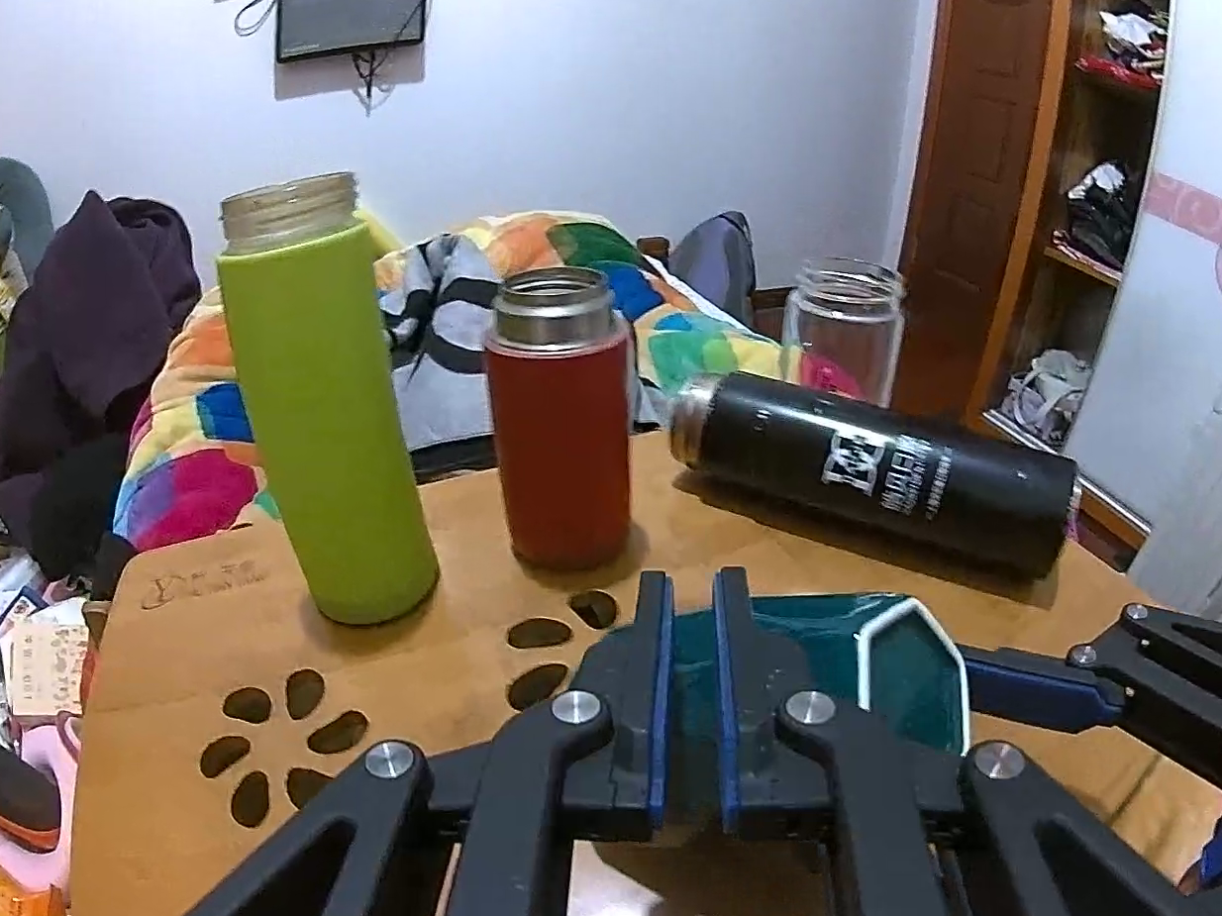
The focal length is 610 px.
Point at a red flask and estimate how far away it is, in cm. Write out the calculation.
Pixel: (559, 415)
Opposite edges: (494, 425), (629, 414)
Span in pixels = sqrt((629 - 494)^2 + (425 - 414)^2) = 135 px
Actual span ≈ 5.6 cm
Depth = focal length * actual span / span in pixels = 610 * 5.6 / 135 = 25.3 cm
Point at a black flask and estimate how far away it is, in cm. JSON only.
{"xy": [876, 470], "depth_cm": 27.3}
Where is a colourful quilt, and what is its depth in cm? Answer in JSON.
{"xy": [203, 429], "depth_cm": 48.2}
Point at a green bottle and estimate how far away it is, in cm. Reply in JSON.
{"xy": [322, 412], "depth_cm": 18.6}
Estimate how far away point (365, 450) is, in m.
0.204
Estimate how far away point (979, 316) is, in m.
2.162
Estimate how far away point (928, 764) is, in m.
0.070
